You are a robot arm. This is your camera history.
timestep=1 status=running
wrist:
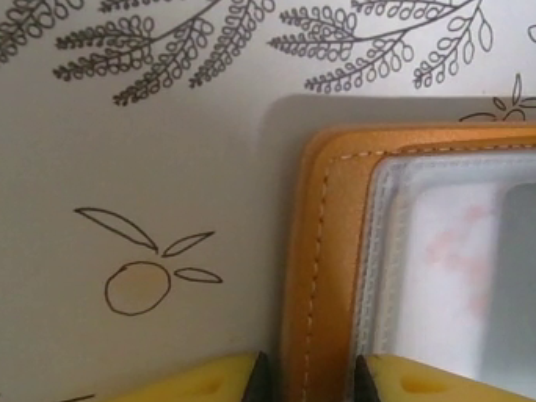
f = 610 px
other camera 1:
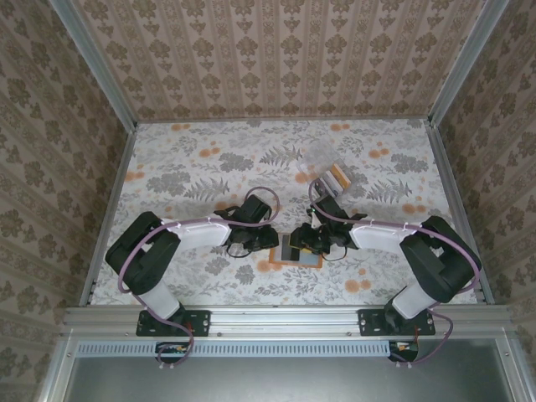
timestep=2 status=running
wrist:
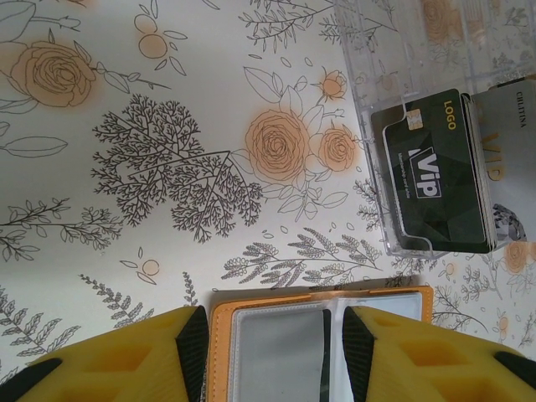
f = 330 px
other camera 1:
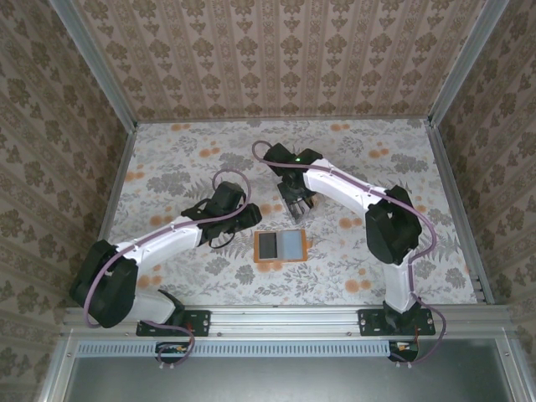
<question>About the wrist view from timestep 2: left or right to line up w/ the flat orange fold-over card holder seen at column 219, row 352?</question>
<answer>left</answer>
